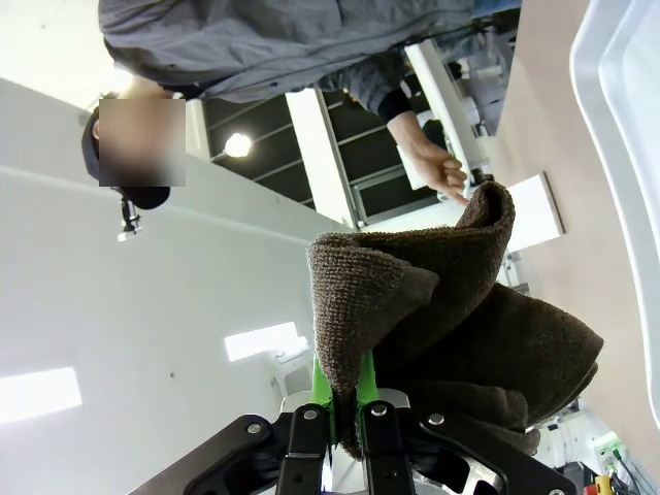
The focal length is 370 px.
does the camera sit more than 0.24 ft from the cloth at pixel (443, 309)
(A) Yes (B) No
=> (A)
I want to know how far pixel (351, 182) is from the camera.
(A) 3 ft (B) 11 ft (C) 22 ft (D) 5 ft
=> (C)
Compute the norm of the vector from the cloth at pixel (443, 309) to pixel (351, 182).
(A) 22 ft (B) 14 ft
=> (A)
Distance from camera: which is greater, pixel (410, 216) or pixel (141, 281)?
(A) pixel (141, 281) (B) pixel (410, 216)
=> (B)
What depth does the camera see pixel (601, 473) at? No need to be exact.
=> 2 ft.
